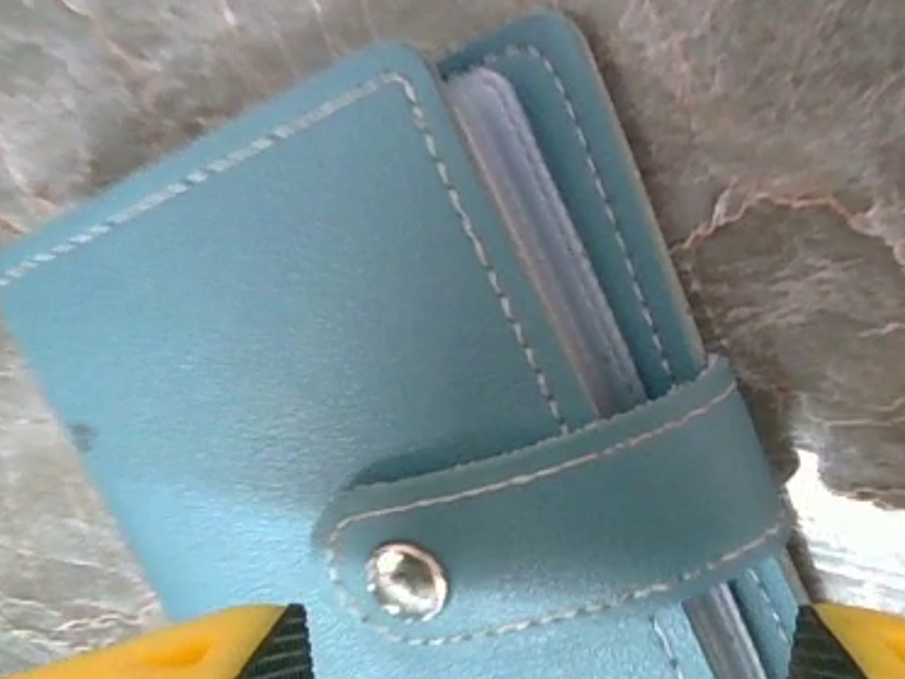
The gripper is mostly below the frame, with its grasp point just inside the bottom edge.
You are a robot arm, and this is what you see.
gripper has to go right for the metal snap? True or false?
False
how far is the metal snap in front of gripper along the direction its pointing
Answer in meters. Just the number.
0.011
